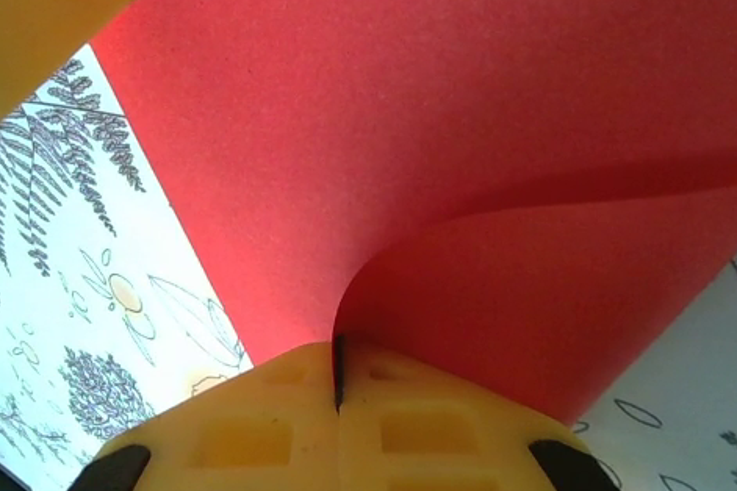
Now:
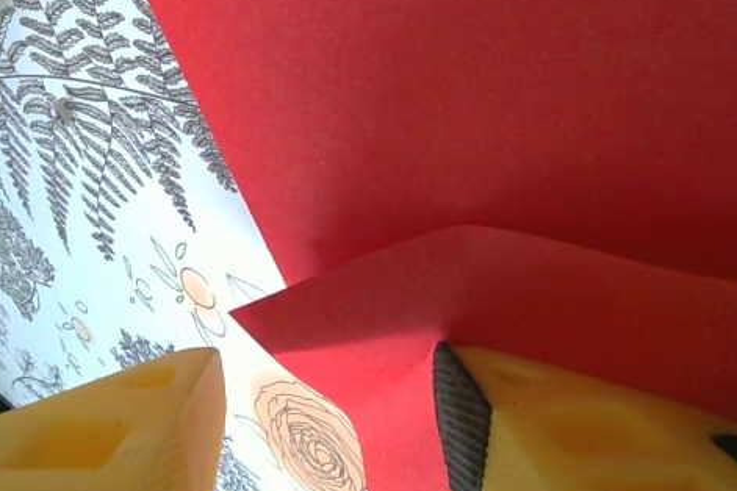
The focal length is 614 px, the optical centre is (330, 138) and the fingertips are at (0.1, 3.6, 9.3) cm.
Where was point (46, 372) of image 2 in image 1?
[3, 404]
